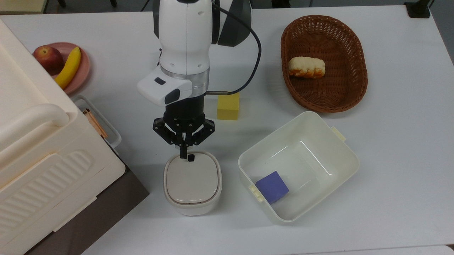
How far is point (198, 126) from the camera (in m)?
0.64
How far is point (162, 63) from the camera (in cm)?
53.8
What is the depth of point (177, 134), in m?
0.64
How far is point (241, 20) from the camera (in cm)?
56.6
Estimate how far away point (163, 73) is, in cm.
54.5
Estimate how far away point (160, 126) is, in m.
0.64
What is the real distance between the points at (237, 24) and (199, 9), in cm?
11.5
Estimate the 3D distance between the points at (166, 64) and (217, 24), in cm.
12.2
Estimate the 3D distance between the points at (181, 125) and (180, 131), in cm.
1.4
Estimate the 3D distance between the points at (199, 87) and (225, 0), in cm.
16.3
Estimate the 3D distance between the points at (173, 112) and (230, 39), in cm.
17.2
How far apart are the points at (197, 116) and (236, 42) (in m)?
0.16
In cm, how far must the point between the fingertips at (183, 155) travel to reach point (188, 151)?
2.3
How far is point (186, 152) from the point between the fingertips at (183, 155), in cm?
2.4
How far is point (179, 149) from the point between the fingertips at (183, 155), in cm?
2.7
